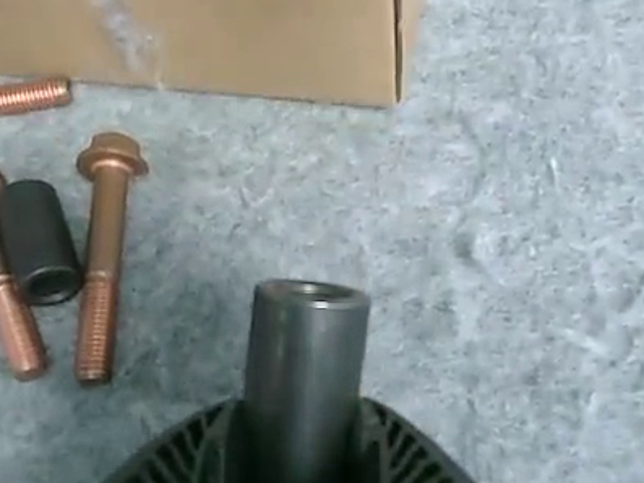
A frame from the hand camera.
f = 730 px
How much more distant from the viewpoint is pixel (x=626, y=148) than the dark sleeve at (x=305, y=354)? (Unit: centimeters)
9.9
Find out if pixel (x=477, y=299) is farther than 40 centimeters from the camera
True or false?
False
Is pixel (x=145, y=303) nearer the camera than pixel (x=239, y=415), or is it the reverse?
pixel (x=239, y=415)
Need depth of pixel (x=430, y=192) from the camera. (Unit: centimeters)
21.6
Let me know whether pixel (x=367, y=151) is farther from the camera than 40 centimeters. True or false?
False
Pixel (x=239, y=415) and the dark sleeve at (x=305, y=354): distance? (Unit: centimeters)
1.7
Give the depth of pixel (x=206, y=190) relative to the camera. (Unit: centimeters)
22.6
